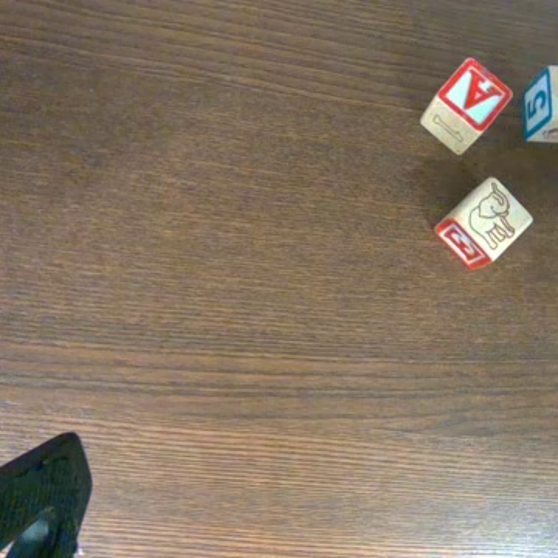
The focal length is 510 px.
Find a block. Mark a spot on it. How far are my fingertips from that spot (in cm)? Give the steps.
Where the fingertips would meet: pixel (334, 458), depth ≈ 9.5 cm
Block: pixel (487, 219), depth ≈ 24.2 cm
Forward = object depth − fingertip depth = 24.2 − 9.5 = 14.7 cm
Right of the fingertips ≈ 7.2 cm
Down from the fingertips ≈ -6.3 cm
Straight-line distance = √(forward² + right² + down²) = √(14.7² + 7.2² + (-6.3)²) = 17.5 cm
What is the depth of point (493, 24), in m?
0.293
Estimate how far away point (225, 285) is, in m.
0.254
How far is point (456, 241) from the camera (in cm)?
25.7
